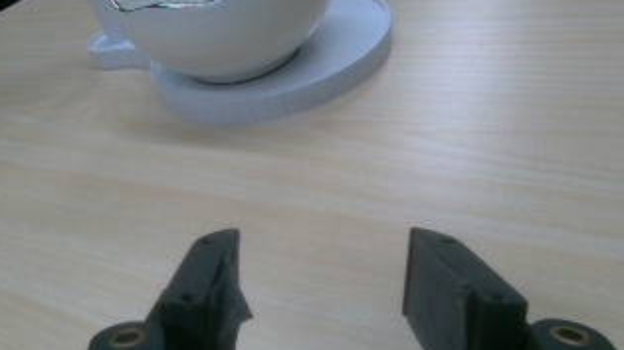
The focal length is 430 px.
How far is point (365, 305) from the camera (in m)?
0.159
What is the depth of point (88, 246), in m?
0.216
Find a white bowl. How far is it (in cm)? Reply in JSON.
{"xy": [218, 38], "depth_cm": 21.6}
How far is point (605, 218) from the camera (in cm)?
16.0
